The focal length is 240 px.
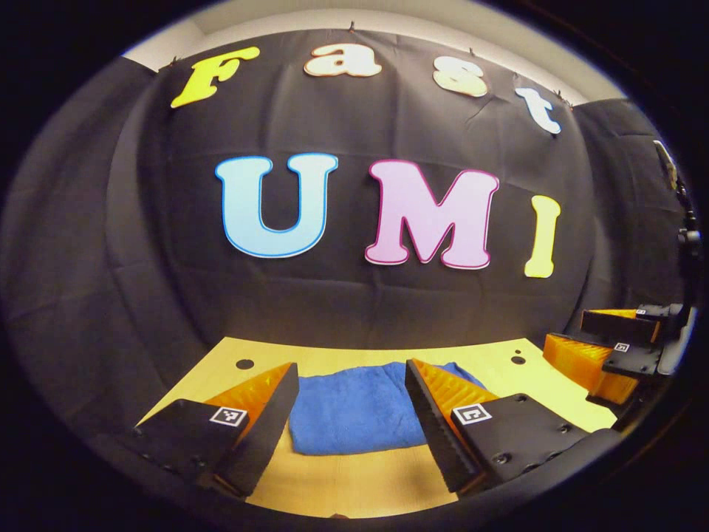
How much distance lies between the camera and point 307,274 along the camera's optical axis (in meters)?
0.624

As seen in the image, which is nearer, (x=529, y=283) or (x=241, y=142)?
(x=241, y=142)

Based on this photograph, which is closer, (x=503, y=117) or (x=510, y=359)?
(x=503, y=117)

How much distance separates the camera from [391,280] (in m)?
0.631

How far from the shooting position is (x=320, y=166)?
54.0 centimetres

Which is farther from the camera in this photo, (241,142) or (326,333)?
(326,333)

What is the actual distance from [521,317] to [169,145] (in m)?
1.352

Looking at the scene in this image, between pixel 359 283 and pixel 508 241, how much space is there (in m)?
0.466

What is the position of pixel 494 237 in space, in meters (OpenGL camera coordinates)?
(0.400, 0.094, -0.586)

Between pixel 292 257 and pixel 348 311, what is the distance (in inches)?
9.12

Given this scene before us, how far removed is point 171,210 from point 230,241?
0.251m

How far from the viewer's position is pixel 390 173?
21.49 inches

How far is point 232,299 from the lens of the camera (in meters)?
0.650

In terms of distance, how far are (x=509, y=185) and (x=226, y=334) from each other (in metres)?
1.049

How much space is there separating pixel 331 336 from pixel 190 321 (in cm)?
52.6

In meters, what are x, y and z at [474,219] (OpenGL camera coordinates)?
(0.324, 0.143, -0.568)

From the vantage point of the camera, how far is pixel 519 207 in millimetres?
557

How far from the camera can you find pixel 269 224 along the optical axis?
57.7 centimetres

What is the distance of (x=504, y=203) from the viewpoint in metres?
0.555

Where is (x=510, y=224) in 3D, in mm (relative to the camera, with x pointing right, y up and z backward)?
(458, 139, -573)

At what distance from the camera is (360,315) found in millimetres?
665
